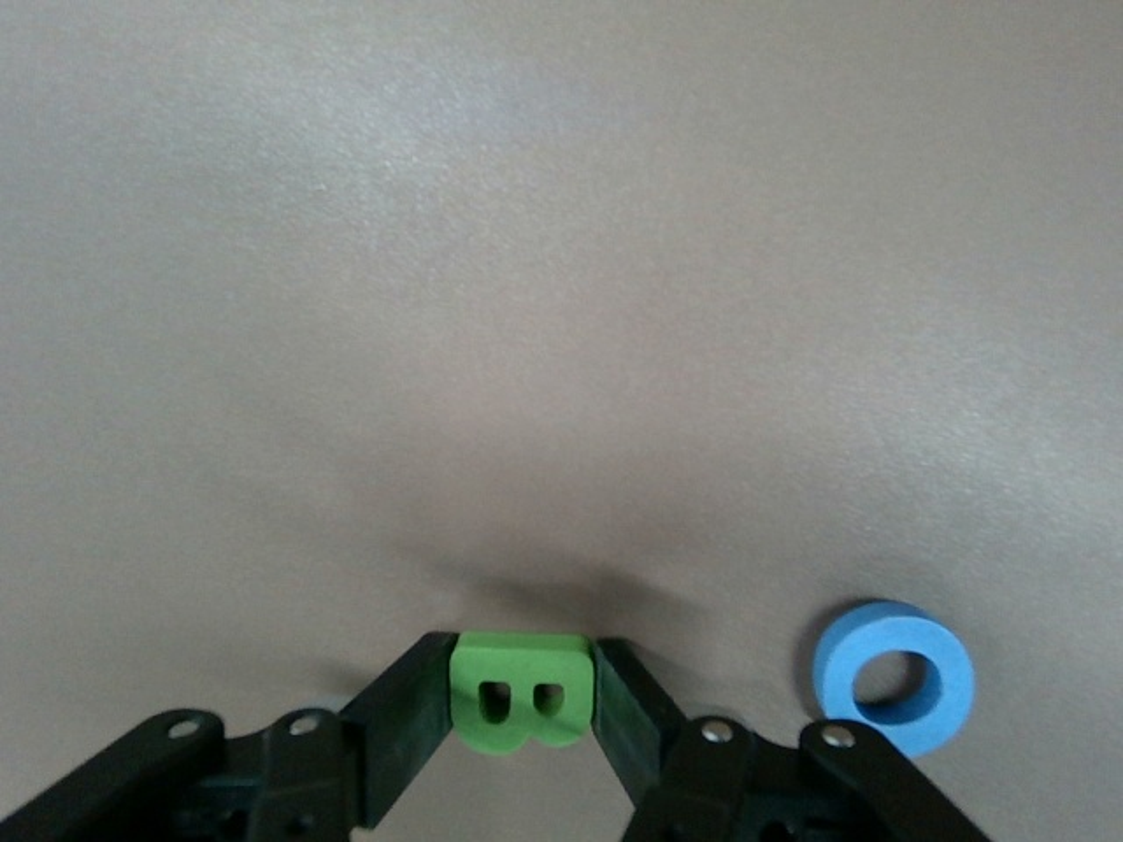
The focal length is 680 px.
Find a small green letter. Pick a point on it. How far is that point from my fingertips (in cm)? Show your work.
Where the fingertips would meet: at (524, 685), depth ≈ 16.4 cm
Small green letter: at (520, 685), depth ≈ 14.4 cm
Forward = object depth − fingertip depth = 14.4 − 16.4 = -2.0 cm
Right of the fingertips ≈ 0.0 cm
Down from the fingertips ≈ -0.8 cm
Straight-line distance = √(forward² + right² + down²) = √((-2.0)² + 0.0² + (-0.8)²) = 2.2 cm
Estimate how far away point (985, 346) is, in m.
0.141
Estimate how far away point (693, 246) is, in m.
0.140
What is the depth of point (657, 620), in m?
0.151
